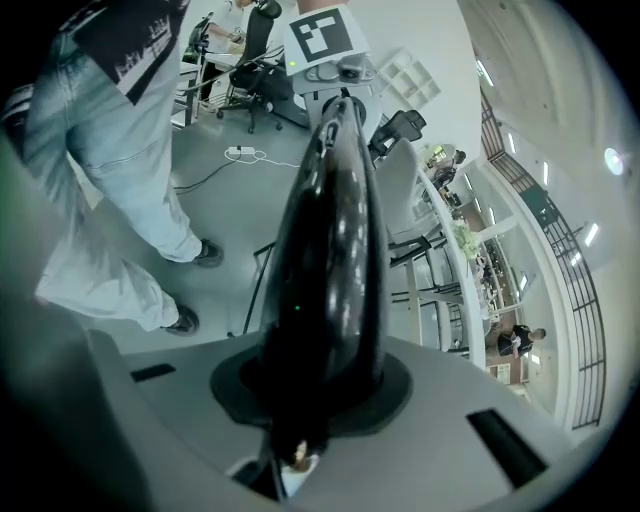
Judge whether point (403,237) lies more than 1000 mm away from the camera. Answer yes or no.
no
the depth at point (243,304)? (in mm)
721 mm
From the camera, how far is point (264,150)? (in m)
1.209 m
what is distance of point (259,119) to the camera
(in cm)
136.3 cm
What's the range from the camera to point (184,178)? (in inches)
29.0 in
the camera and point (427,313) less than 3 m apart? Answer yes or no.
yes
